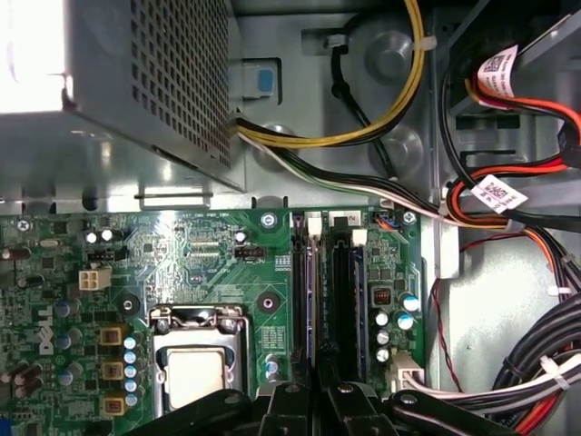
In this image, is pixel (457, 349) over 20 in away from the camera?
no

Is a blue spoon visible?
no

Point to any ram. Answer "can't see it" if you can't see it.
(361, 300)

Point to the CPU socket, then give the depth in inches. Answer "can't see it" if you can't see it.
(195, 372), 7 in

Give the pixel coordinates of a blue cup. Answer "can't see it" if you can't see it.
can't see it

